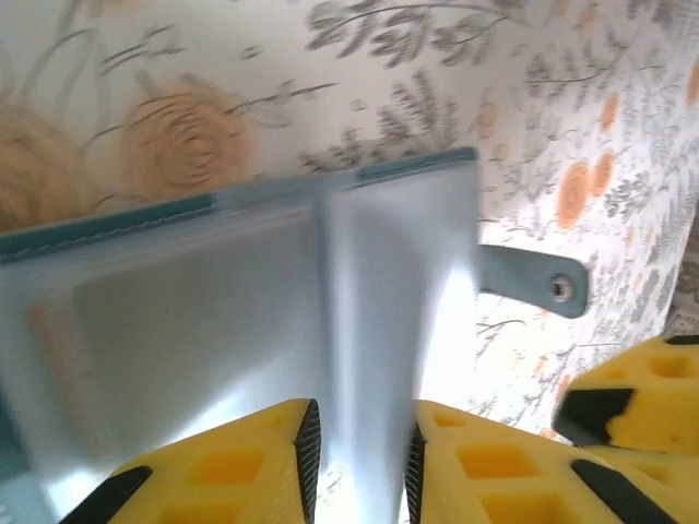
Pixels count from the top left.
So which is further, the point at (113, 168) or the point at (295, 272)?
point at (295, 272)

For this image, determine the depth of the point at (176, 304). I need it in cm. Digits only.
9.1

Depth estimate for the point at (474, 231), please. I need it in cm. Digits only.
18.2

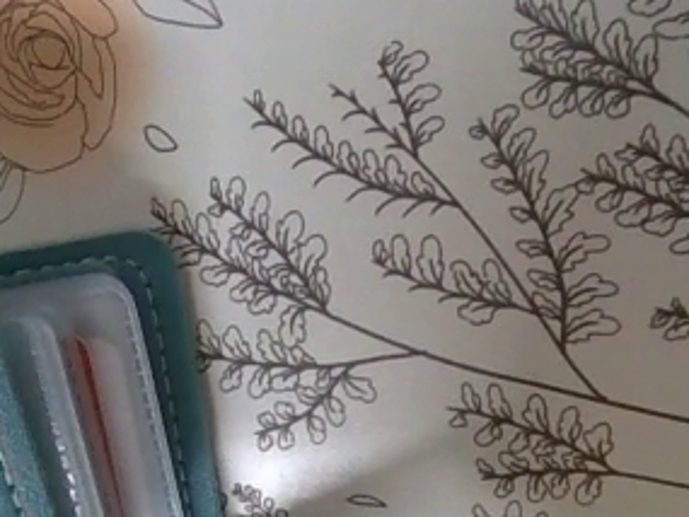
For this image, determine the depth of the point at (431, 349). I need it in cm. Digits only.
10.8

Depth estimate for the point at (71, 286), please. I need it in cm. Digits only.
9.9

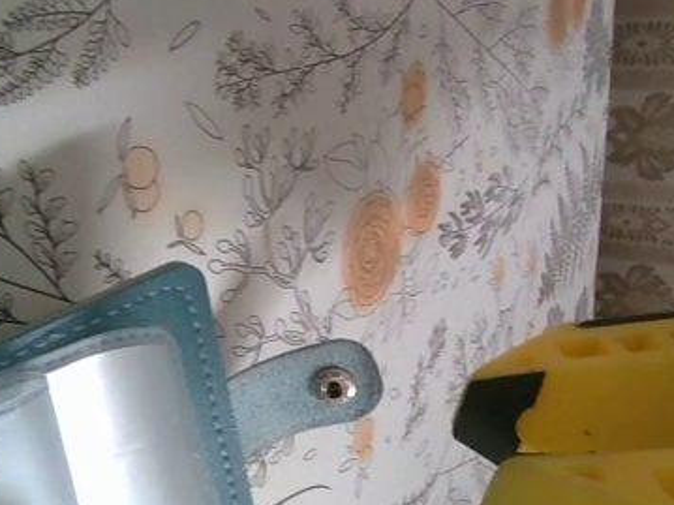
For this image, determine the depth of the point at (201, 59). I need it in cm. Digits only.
16.0

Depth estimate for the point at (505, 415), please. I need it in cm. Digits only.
15.0

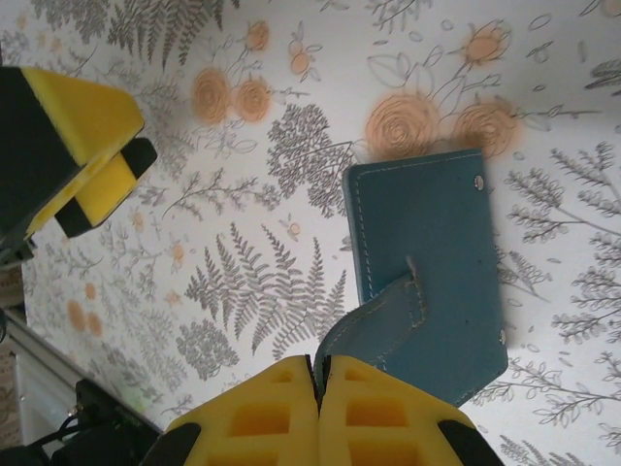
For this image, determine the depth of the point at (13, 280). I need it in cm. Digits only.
55.5

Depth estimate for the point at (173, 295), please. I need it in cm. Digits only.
33.3

